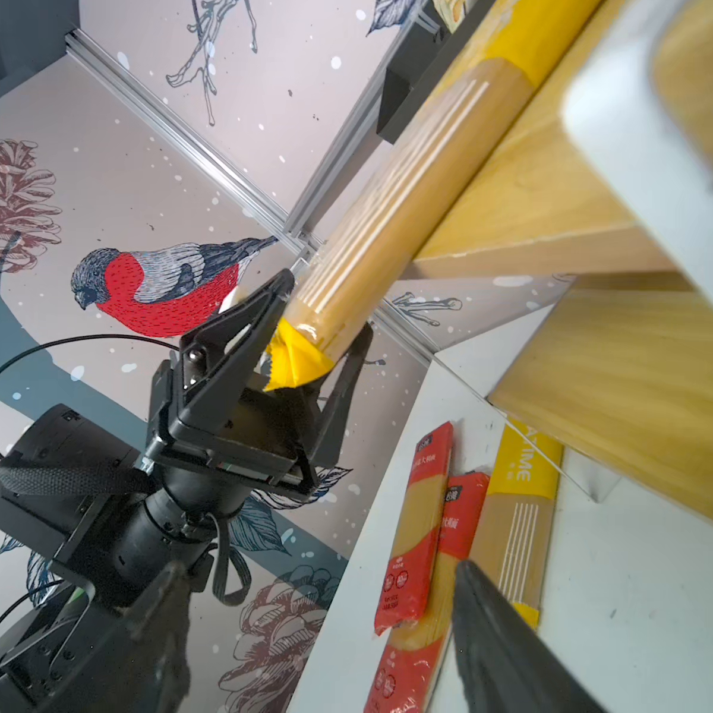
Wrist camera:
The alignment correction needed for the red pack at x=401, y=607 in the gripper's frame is 0.094 metres right and 0.367 metres down.
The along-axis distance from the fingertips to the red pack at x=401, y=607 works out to 0.224 metres.
